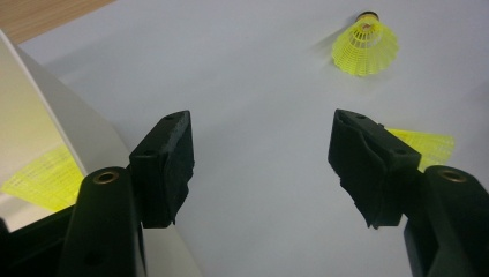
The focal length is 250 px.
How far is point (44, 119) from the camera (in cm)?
20.6
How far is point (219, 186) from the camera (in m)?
0.251
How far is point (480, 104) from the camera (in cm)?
30.6
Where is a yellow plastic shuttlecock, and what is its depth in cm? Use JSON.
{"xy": [366, 47], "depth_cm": 29.6}
